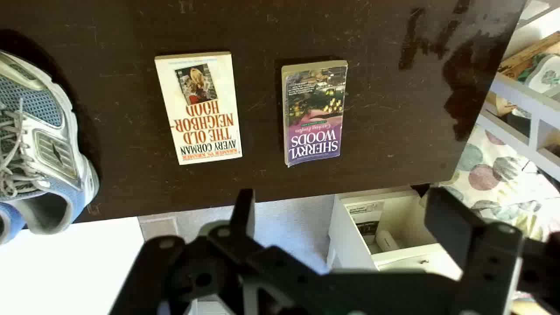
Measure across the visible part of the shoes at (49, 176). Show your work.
True size ~ 23.8 cm
Opposite edges: (49, 76), (49, 234)
Size in the image = 234 - 76 = 158 px
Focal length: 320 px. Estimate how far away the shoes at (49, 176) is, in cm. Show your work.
Distance from the camera = focal length * true size / size in the image = 320 * 23.8 / 158 = 48.2 cm
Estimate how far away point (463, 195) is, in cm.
139.2
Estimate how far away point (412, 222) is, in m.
1.618
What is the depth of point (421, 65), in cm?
55.2
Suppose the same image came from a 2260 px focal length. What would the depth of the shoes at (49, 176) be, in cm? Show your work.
Distance from the camera = focal length * true size / size in the image = 2260 * 23.8 / 158 = 340.4 cm
